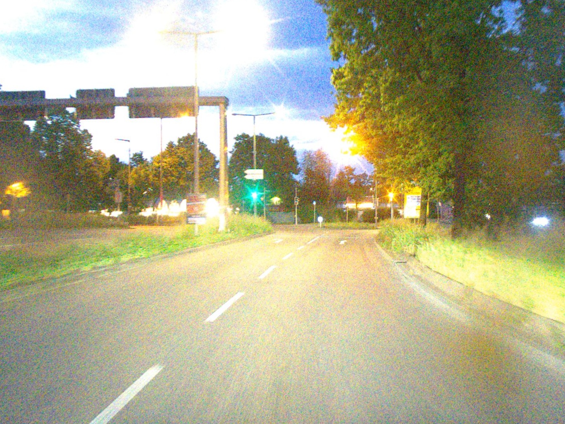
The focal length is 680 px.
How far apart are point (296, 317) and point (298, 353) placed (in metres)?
2.42

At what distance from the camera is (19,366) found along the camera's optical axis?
21.5 ft

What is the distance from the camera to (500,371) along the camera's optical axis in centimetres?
647

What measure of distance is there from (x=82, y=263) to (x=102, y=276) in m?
0.74

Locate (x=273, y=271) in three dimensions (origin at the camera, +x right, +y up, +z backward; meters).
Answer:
(-0.21, -1.37, -16.68)

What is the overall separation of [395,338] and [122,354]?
318 centimetres

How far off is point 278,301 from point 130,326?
3.18m

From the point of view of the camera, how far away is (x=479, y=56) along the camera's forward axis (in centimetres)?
2101

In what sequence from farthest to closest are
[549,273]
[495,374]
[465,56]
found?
[465,56] > [549,273] > [495,374]

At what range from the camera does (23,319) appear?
9.05 m

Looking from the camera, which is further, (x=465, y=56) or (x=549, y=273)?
(x=465, y=56)

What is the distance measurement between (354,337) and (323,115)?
87.2ft

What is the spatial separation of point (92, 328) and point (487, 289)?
5746 mm

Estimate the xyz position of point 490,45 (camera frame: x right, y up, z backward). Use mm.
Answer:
(5452, 4172, -17662)

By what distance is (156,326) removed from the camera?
8.81m

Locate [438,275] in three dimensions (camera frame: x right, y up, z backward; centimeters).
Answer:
(309, -120, -1343)

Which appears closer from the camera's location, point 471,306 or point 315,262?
point 471,306

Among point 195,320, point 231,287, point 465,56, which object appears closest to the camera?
point 195,320

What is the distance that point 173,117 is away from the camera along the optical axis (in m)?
37.6

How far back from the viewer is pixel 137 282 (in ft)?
45.0

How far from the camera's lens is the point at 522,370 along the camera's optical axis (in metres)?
6.65

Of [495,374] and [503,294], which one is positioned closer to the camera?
[495,374]

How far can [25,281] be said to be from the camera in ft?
37.3
